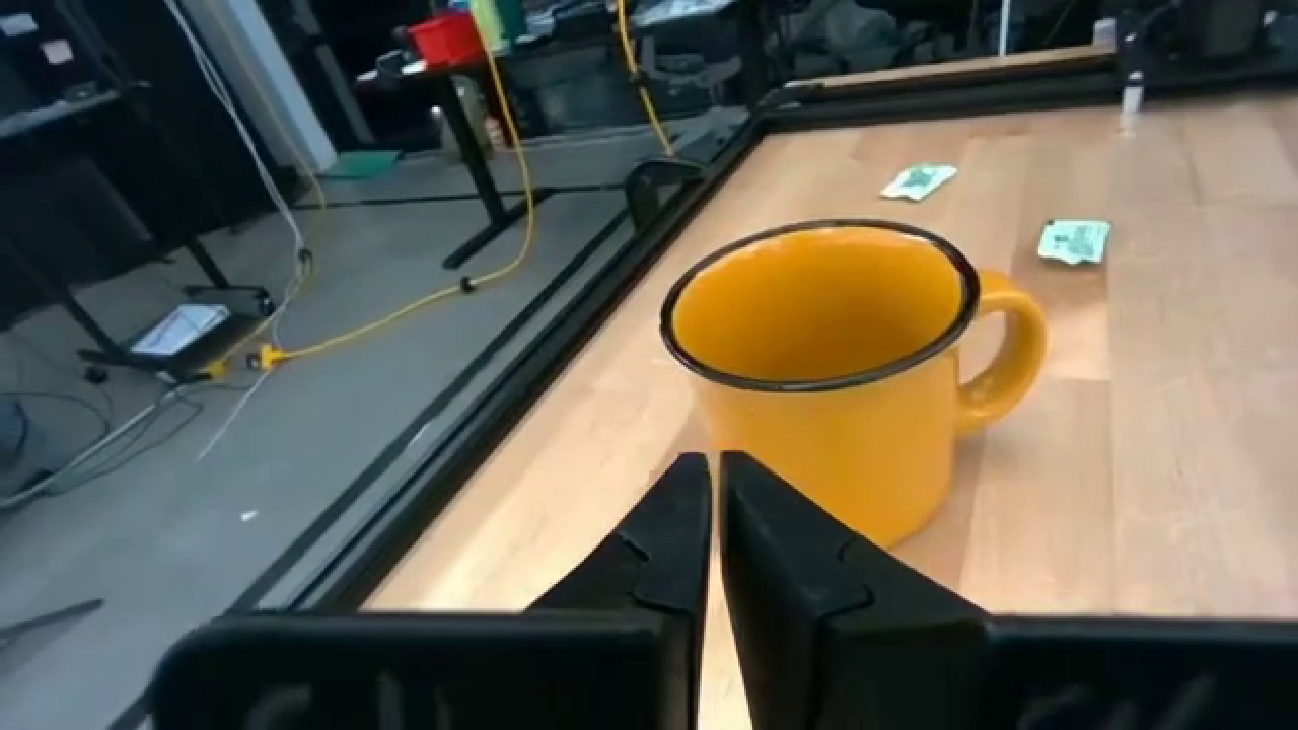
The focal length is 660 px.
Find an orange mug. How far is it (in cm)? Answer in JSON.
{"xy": [818, 317], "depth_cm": 29.1}
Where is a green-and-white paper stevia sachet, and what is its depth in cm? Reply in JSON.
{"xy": [1075, 240], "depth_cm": 39.1}
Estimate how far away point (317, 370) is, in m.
2.479
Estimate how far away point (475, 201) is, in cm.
362.5
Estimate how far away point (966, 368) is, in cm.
33.0
